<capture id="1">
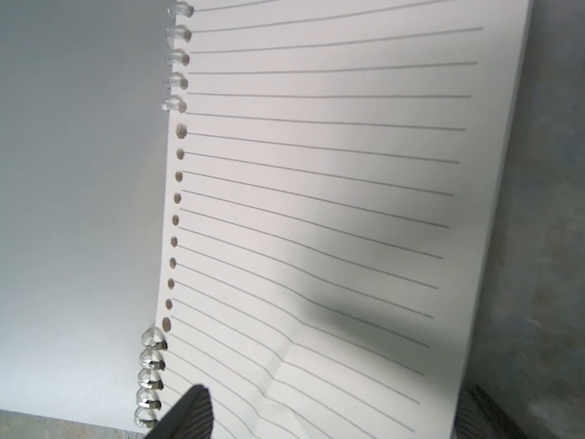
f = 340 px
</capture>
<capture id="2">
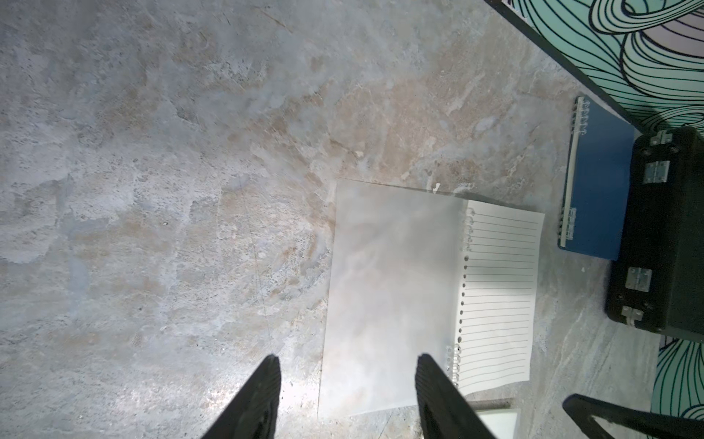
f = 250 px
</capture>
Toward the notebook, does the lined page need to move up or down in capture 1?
Down
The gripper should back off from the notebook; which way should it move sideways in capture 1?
Right
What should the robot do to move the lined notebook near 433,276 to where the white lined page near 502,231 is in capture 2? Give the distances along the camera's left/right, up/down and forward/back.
Right: 9.7 cm, up: 4.6 cm, forward: 3.5 cm
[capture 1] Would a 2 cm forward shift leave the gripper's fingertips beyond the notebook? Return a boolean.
False
